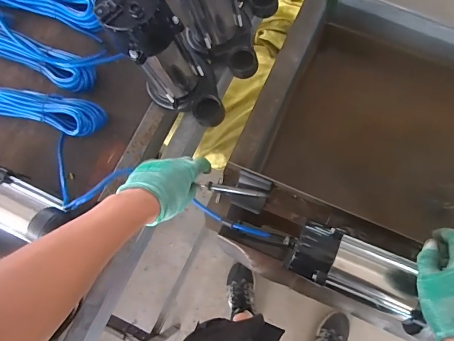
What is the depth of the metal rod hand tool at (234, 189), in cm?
60.9
